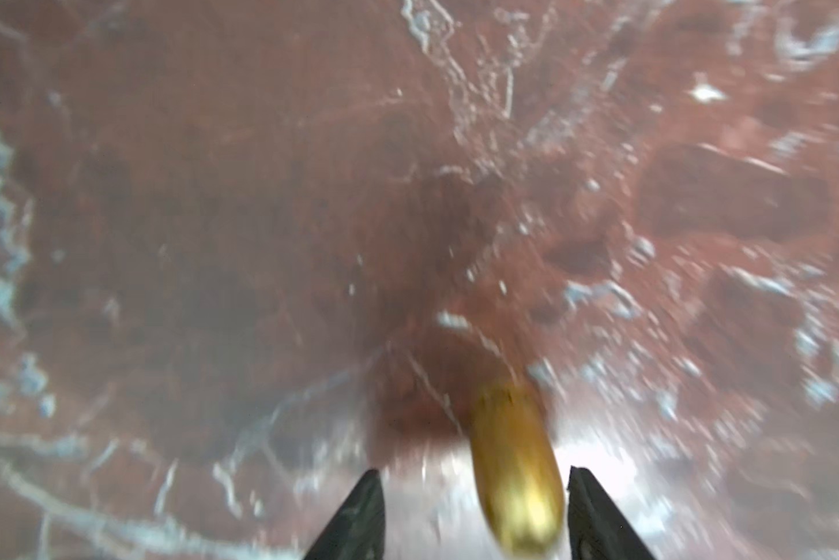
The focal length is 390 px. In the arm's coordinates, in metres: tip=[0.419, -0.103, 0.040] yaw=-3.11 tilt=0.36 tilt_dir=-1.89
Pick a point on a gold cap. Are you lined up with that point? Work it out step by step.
Gold cap: at (513, 471)
Where the gripper would land: (470, 455)
Offset right in the image: about 0.004 m
Offset up in the image: about 0.015 m, after correcting for the viewing angle (in raw pixels, the point is below the landing spot)
Image right, in the arm's axes = (cos(yaw), sin(yaw)) = (cos(-3.11), sin(-3.11)) = (-1.000, -0.032)
Image up, in the arm's axes = (-sin(yaw), cos(yaw)) = (0.032, -1.000)
Move = offset right * image right + offset up * image up = 0.004 * (-1.000, -0.032) + 0.015 * (0.032, -1.000) = (-0.004, -0.015) m
Goal = tip + move = (0.419, -0.103) + (-0.004, -0.015) = (0.415, -0.118) m
Length of the move = sqrt((-0.004)^2 + (-0.015)^2) = 0.016 m
Lined up (within 0.02 m)? 0.016 < 0.02, so yes
